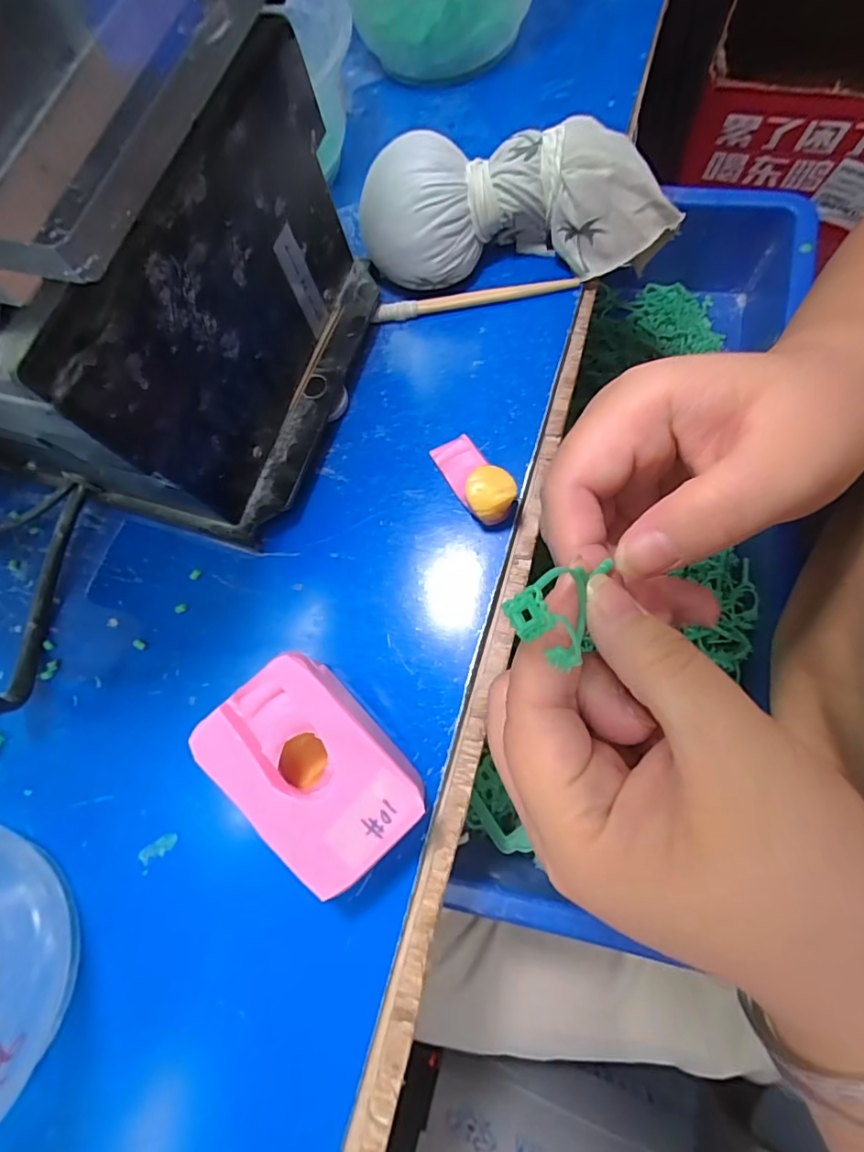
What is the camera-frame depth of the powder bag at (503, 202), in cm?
24.8
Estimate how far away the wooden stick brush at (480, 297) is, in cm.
25.8
